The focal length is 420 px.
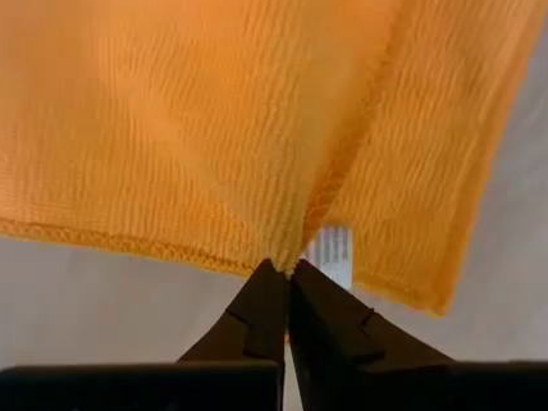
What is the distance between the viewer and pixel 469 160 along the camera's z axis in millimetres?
127

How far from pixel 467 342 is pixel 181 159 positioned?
0.114 m

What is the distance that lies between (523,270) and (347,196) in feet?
0.214

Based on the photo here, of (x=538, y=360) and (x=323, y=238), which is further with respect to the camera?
(x=538, y=360)

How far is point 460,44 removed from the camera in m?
0.119

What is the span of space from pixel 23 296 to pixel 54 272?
0.016m

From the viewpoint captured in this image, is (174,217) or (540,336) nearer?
(174,217)

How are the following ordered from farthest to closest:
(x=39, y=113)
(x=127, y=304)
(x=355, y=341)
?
(x=127, y=304)
(x=39, y=113)
(x=355, y=341)

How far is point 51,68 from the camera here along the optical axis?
4.63 inches

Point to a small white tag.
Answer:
(329,252)

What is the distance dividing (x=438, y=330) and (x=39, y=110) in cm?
14.7

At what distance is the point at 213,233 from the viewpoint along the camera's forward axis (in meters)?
0.122

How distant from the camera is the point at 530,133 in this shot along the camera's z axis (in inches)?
5.06

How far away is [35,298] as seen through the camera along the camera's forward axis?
142 mm

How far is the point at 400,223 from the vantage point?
0.129 meters

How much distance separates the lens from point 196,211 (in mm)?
122

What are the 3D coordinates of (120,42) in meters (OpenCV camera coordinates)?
(-0.044, -0.047, 0.117)

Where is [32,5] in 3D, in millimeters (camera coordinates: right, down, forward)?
(-70, -58, 114)
